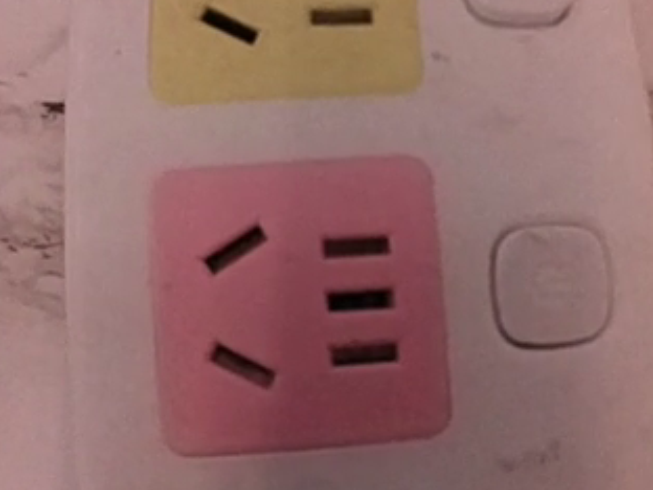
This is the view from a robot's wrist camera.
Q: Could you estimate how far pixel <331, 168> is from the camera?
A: ~85 mm
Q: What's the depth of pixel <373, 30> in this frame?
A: ~87 mm
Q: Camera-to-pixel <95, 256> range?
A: ~83 mm
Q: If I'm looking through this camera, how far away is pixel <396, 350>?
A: ~83 mm
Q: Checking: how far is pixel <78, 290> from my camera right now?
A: ~83 mm
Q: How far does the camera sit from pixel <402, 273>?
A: ~84 mm
